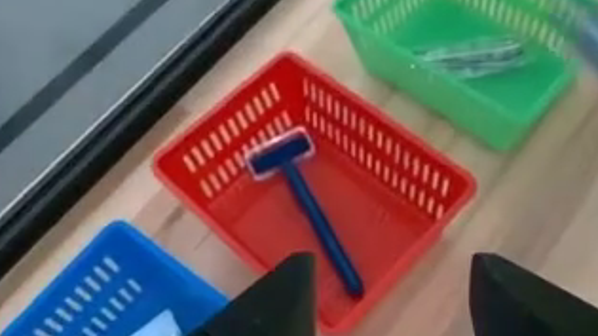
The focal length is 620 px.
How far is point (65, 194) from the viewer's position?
0.410 m

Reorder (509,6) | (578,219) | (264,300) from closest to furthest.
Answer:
(264,300) → (578,219) → (509,6)

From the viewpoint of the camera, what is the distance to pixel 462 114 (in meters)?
0.375

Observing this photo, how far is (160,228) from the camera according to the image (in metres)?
0.398

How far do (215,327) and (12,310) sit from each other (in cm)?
35.3

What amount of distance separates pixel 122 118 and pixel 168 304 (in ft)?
0.463

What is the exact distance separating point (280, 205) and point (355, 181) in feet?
0.164

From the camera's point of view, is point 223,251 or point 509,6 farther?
point 509,6

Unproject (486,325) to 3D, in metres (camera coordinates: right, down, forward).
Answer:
(0.029, 0.024, 0.092)

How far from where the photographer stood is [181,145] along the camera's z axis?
1.189 feet

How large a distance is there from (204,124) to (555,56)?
239mm

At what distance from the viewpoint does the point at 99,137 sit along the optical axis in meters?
0.426

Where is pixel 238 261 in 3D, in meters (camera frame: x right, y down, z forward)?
(-0.036, 0.057, 0.376)

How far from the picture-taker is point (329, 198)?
384 mm

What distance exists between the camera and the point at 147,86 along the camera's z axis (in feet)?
1.444

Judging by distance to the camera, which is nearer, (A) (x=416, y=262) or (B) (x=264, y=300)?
(B) (x=264, y=300)

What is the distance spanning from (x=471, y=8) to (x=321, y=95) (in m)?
0.151

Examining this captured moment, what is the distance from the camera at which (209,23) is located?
463 mm

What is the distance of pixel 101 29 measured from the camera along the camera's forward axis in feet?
5.942

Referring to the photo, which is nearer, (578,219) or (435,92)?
(578,219)

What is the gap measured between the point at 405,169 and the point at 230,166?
0.114 m

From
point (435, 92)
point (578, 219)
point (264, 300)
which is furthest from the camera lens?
point (435, 92)

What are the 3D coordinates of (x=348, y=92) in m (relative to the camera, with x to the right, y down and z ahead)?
(0.029, -0.044, 0.355)
